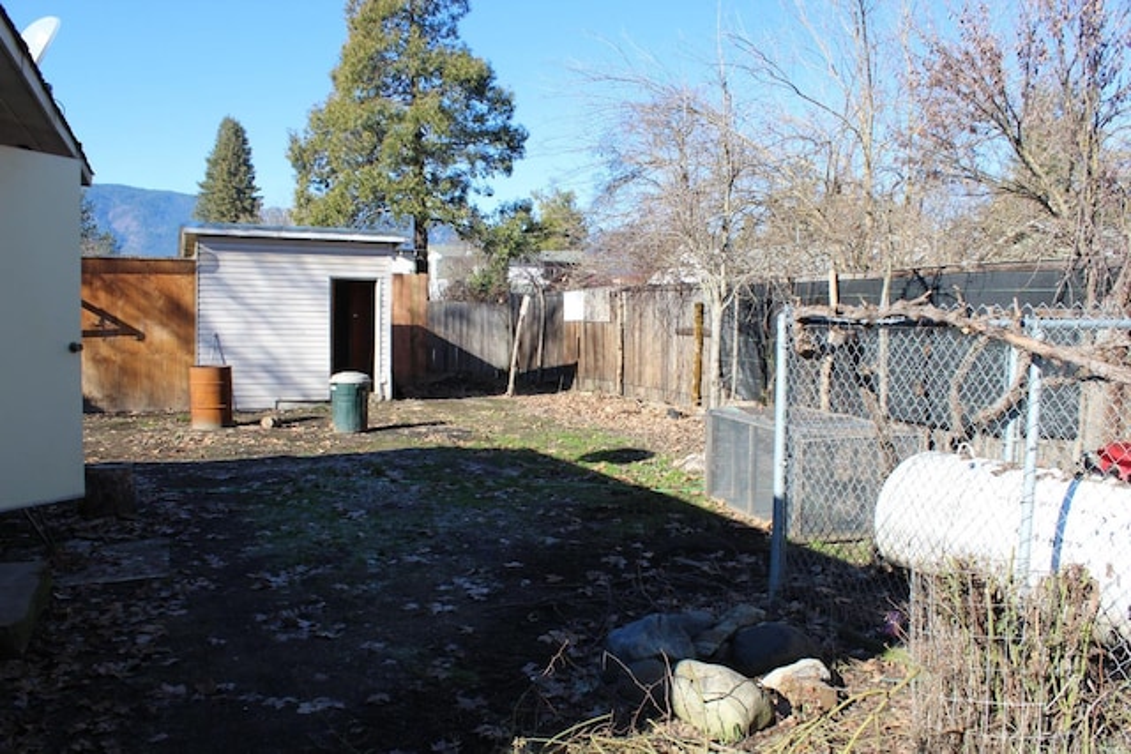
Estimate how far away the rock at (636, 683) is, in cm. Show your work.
Opposite edges: (602, 675), (668, 675)
Physical span ≈ 31.7 cm
Span in the image = 668 − 602 = 66 px
Focal length ≈ 890 px
Distance = focal length × physical span / span in the image = 890 × 31.7 / 66 = 427.5 cm
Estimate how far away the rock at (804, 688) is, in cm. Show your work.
Opposite edges: (761, 687), (834, 687)
Physical span ≈ 34.3 cm
Span in the image = 834 − 761 = 73 px
Distance = focal length × physical span / span in the image = 890 × 34.3 / 73 = 418.2 cm
